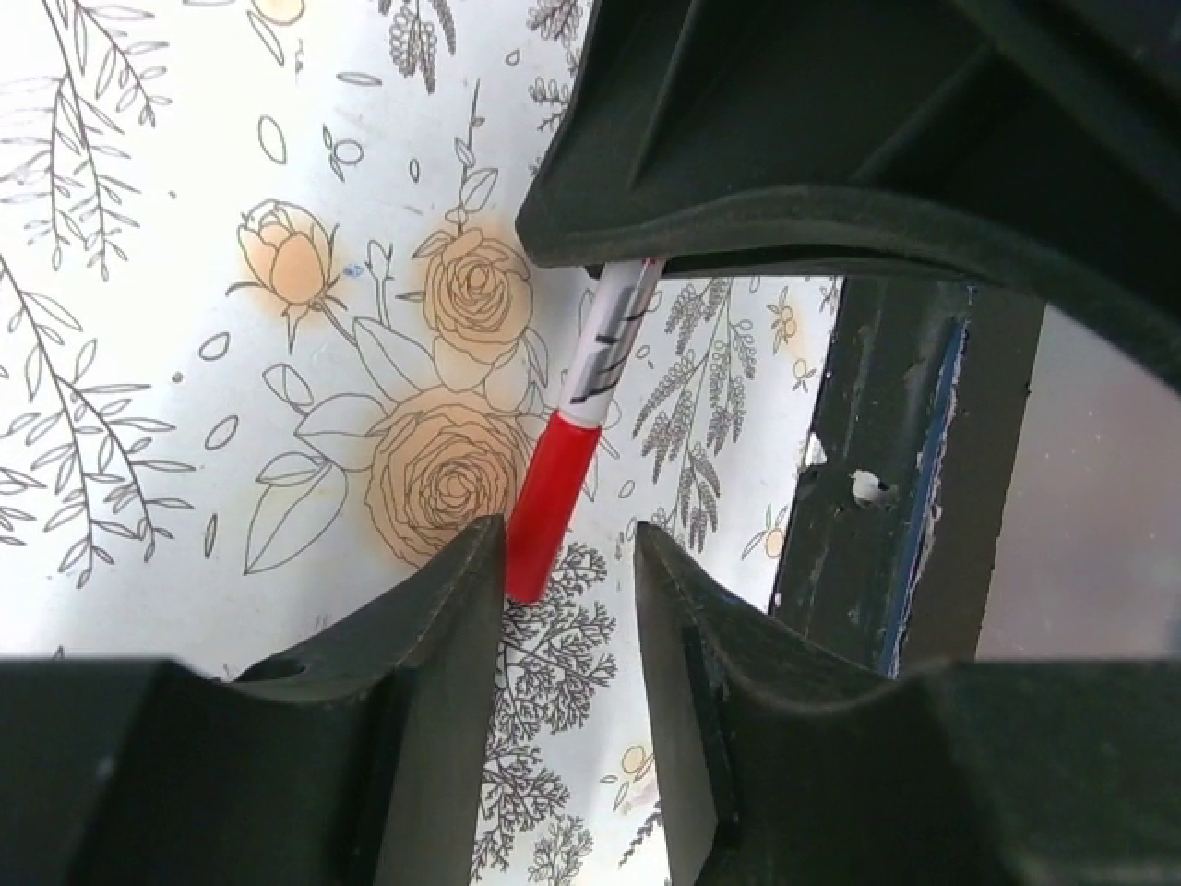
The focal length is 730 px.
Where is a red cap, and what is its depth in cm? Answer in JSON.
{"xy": [563, 453], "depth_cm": 14.4}
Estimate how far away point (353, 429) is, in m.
0.144
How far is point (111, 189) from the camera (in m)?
0.119
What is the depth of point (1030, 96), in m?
0.066
